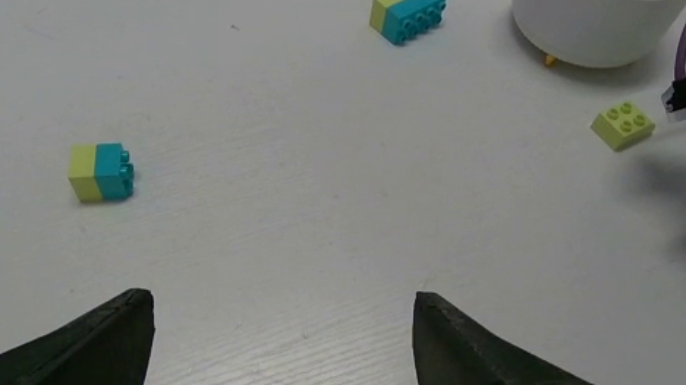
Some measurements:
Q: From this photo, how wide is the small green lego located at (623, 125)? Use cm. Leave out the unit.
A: 4.0
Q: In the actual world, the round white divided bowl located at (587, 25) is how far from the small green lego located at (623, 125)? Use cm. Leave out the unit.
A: 9.4
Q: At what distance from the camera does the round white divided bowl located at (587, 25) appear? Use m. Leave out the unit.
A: 0.501
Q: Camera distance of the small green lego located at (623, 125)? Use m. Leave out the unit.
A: 0.494
